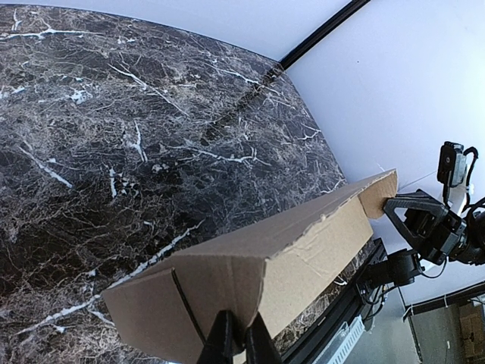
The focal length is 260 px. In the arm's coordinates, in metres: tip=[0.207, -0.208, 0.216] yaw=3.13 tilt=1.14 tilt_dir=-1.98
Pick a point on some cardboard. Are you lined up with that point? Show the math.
Cardboard: pixel (251, 265)
Going straight down, the gripper lands at: (209, 322)
Error right in the picture ≈ -0.014 m, ignoring height (the point only appears right of the landing spot because of the viewpoint)
Error up in the picture ≈ 0.017 m
Picture right, in the arm's axes = (cos(yaw), sin(yaw)) = (cos(3.13), sin(3.13)) = (-1.000, 0.012)
Picture up, in the arm's axes = (-sin(yaw), cos(yaw)) = (-0.012, -1.000)
Move = error right * picture right + error up * picture up = -0.014 * (-1.000, 0.012) + 0.017 * (-0.012, -1.000) = (0.014, -0.017) m
New position = tip + move = (0.207, -0.208) + (0.014, -0.017) = (0.221, -0.225) m
Distance to move = sqrt(0.014^2 + (-0.017)^2) = 0.022 m
Lined up (within 0.02 m)? 0.022 >= 0.02, so no
